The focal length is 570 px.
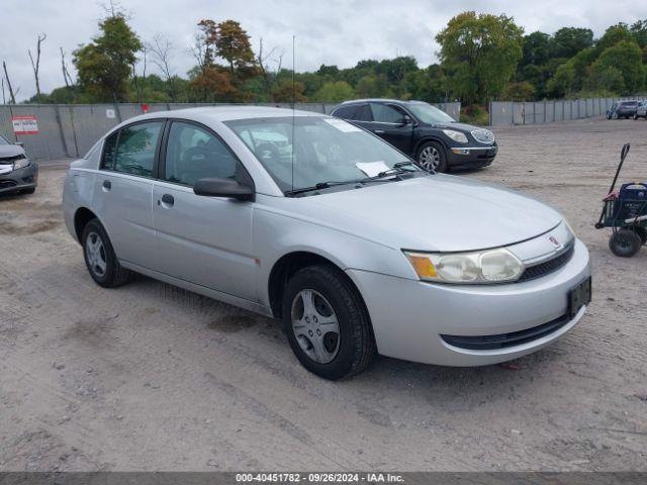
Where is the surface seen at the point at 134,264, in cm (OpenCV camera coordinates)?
(-159, 18, 481)

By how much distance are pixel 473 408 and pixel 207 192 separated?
203 cm

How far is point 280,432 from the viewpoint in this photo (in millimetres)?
2959

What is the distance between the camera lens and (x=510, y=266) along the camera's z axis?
2963 millimetres

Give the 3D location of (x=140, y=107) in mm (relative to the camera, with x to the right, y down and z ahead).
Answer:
(-7576, -5573, 23531)

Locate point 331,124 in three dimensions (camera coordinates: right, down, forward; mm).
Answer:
(60, -940, 4547)

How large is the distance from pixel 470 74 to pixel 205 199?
57208 mm

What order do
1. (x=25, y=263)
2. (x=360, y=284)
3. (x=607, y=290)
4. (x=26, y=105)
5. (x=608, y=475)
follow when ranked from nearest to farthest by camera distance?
(x=608, y=475) → (x=360, y=284) → (x=607, y=290) → (x=25, y=263) → (x=26, y=105)

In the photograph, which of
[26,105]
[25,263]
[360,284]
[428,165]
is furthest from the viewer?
[26,105]

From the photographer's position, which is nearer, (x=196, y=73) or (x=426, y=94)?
(x=196, y=73)

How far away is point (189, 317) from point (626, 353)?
3131 millimetres

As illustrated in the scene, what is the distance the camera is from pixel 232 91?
37.6m

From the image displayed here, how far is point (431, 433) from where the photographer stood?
9.51 ft

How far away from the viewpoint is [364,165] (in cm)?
414

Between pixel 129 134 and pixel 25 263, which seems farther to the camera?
pixel 25 263

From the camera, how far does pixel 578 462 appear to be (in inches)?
104

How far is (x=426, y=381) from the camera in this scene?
11.2 feet

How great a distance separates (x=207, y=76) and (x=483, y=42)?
3184 cm

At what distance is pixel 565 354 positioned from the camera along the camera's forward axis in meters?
3.64

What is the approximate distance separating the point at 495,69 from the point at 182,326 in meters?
57.3

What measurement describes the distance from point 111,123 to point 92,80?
12.9 meters

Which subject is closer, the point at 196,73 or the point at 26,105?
the point at 26,105

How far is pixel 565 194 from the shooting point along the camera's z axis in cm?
934
